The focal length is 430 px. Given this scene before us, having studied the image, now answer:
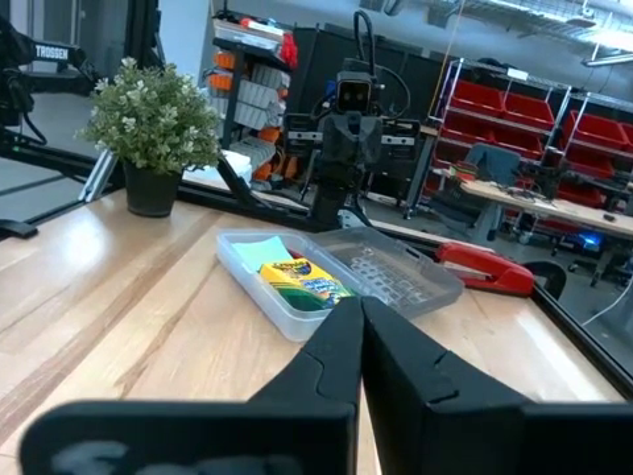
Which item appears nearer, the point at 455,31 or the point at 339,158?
the point at 339,158

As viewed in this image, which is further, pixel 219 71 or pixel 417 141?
pixel 219 71

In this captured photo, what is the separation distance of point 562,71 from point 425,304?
5261 millimetres

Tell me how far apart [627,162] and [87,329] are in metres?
5.13

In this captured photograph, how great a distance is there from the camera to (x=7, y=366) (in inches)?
12.00

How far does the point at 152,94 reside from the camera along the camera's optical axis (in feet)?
1.83

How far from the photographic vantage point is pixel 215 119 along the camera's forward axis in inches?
24.32

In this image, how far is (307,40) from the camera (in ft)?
13.27

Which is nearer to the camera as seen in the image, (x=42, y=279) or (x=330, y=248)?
(x=42, y=279)

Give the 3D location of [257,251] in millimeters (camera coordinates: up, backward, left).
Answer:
(-18, -543, 75)

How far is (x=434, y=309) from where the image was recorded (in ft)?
1.78

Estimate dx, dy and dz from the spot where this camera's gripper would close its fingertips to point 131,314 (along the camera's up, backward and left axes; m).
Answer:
(-0.054, -0.292, 0.186)

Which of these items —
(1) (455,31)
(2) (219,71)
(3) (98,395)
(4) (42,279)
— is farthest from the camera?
(1) (455,31)

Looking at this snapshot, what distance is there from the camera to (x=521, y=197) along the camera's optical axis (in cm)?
257.3

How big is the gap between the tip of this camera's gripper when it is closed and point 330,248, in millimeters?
560

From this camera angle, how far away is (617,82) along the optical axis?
4.64m

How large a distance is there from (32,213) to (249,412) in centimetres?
66.5

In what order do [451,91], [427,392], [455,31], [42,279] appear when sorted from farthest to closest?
1. [455,31]
2. [451,91]
3. [42,279]
4. [427,392]

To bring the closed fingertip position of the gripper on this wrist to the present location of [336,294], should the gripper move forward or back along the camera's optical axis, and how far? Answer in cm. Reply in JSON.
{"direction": "forward", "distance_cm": 34.9}

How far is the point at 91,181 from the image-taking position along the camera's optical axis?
65.9 cm

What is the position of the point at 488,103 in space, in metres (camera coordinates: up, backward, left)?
(1.370, -4.356, -1.761)

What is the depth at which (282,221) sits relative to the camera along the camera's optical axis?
0.75 m

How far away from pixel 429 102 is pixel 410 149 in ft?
14.56

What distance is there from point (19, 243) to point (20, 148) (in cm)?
37.4

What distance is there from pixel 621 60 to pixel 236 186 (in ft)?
17.80

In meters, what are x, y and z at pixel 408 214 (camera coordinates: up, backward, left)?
(0.228, -4.237, -0.908)

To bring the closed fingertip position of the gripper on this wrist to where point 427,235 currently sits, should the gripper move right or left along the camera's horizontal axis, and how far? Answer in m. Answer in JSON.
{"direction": "right", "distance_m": 0.213}
